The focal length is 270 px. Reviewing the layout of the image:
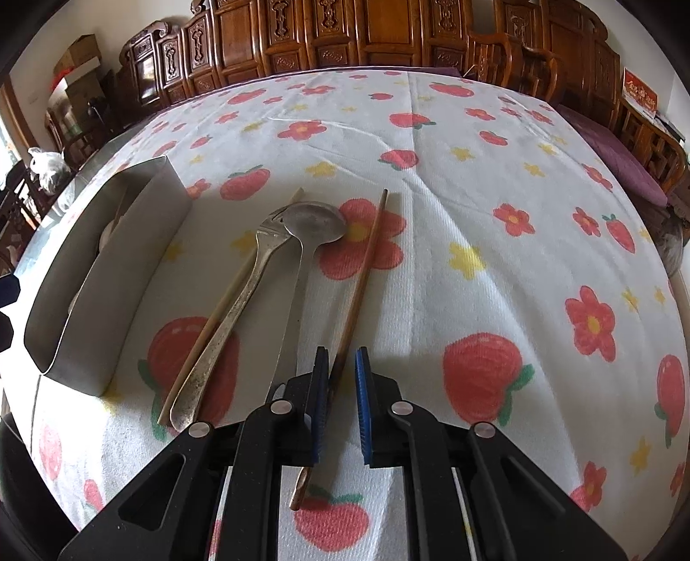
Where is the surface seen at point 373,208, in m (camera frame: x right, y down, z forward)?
(0.020, -0.051, 0.186)

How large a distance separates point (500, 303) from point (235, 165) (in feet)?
0.879

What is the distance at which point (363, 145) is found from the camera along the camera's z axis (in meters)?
0.236

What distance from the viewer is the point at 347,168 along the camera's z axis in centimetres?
21.6

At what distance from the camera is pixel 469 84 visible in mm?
372

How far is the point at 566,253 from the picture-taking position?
0.150m

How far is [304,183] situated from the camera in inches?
8.28

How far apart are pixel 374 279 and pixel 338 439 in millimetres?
89

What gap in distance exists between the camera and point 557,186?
193 mm

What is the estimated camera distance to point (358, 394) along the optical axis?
9.4cm

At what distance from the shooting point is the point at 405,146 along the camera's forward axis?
23.1cm

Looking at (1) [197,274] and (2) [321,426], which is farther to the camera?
(1) [197,274]

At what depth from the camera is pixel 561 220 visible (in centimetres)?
16.8

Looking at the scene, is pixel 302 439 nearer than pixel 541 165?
Yes

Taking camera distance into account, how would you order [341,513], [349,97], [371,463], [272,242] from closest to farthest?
[371,463]
[341,513]
[272,242]
[349,97]

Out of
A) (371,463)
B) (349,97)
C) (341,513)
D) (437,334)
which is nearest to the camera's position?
(371,463)

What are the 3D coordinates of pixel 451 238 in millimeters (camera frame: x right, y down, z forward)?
(70, -28, 165)

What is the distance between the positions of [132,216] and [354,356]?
183 millimetres

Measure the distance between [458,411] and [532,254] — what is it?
0.393 feet

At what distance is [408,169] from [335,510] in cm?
24.0

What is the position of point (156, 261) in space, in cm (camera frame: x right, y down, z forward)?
(-15.4, -1.7, 17.9)

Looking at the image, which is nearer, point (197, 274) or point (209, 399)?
point (209, 399)

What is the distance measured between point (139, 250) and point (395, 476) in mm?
221
